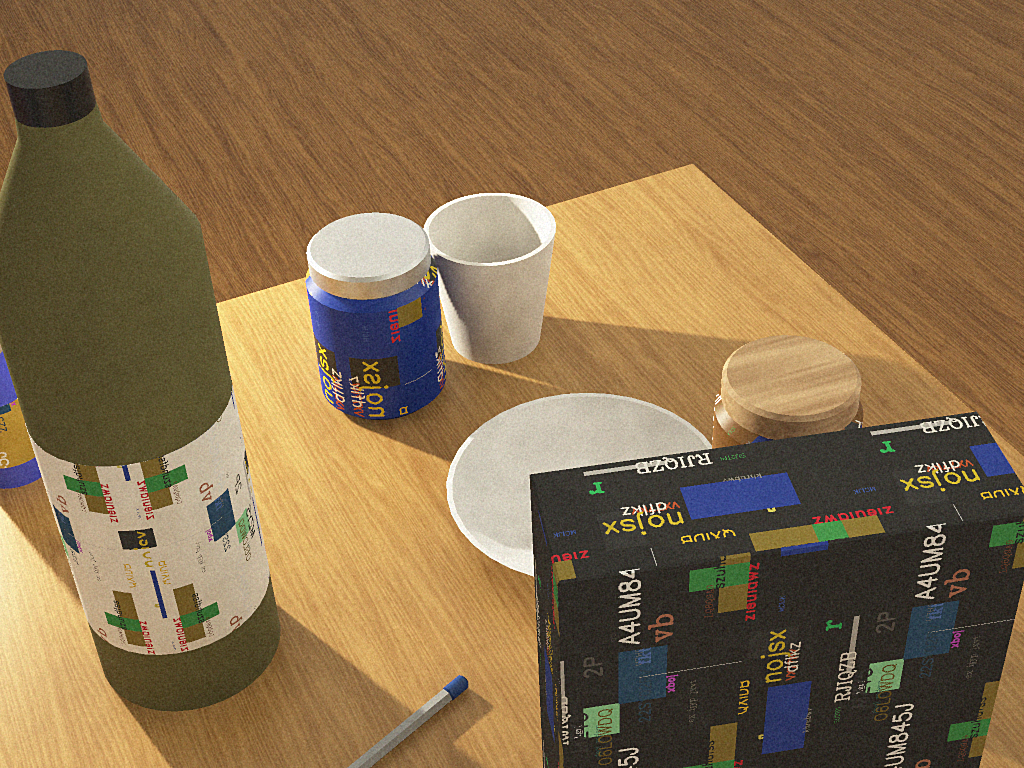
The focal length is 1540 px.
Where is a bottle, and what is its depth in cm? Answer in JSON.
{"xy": [129, 400], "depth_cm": 61.0}
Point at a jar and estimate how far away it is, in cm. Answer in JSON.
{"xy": [376, 315], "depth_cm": 83.2}
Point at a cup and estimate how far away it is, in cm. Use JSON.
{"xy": [496, 292], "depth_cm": 87.9}
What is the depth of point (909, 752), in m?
0.588
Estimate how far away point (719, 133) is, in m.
2.773
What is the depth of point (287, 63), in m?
3.054
